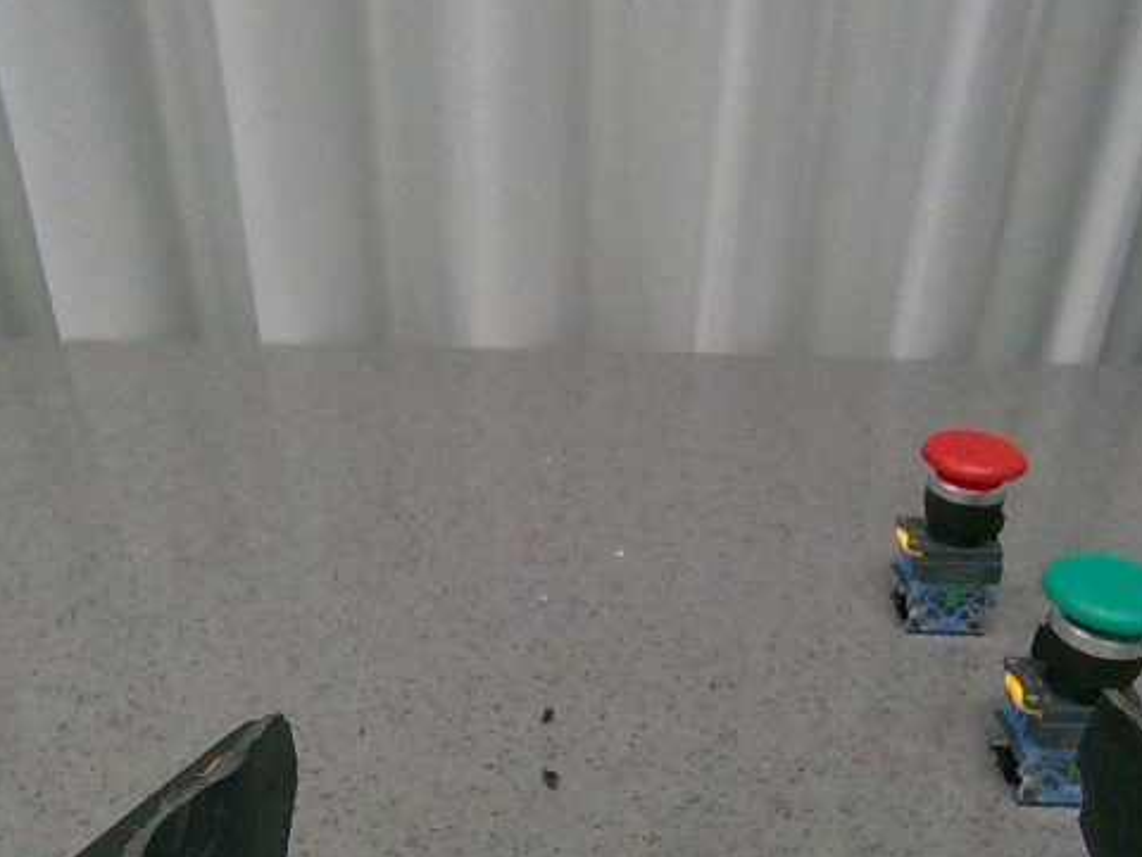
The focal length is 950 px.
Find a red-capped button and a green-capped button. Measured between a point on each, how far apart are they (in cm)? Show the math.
Red-capped button: pixel (969, 458), depth ~ 35.1 cm
Green-capped button: pixel (1117, 596), depth ~ 27.1 cm
Gap in the image plane ~ 4.7 cm
Depth gap = 35.1 - 27.1 = 8.0 cm
Straight-line distance = sqrt(gap in the image plane**2 + depth gap**2) = sqrt(4.7**2 + 8.0**2) = 9.3 cm
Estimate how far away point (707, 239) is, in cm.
65.2
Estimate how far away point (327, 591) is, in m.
0.405
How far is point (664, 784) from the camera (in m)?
0.310
